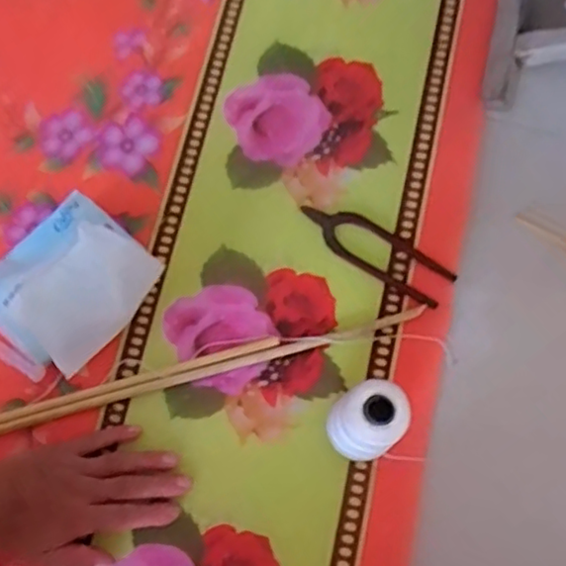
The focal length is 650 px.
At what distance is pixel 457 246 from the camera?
24.21 inches

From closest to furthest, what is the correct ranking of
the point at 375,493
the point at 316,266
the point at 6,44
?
the point at 375,493 → the point at 316,266 → the point at 6,44

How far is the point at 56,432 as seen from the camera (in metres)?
0.552

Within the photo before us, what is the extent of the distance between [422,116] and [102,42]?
0.331 metres

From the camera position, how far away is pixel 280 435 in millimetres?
558

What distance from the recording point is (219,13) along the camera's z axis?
2.286 ft

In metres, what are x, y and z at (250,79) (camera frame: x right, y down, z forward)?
(-0.034, -0.202, 0.674)

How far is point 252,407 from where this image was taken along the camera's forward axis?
56.7 cm

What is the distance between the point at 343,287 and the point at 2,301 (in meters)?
0.300

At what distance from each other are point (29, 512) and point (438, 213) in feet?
1.459

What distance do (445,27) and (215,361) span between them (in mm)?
407

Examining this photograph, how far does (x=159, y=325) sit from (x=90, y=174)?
0.170 m

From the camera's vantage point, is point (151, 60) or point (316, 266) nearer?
point (316, 266)

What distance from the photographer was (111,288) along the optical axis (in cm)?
55.8

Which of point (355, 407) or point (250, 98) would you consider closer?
point (355, 407)

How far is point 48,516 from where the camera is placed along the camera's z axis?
50.5 cm

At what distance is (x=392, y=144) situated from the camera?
648mm

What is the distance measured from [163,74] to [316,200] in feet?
0.682

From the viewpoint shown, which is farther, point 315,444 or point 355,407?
point 315,444

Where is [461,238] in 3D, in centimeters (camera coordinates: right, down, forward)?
(16.3, -3.9, 61.8)

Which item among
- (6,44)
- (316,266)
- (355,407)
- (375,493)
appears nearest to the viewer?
(355,407)

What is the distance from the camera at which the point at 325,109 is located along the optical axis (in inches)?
26.08

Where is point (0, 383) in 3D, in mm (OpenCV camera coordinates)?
(-255, 91, 570)
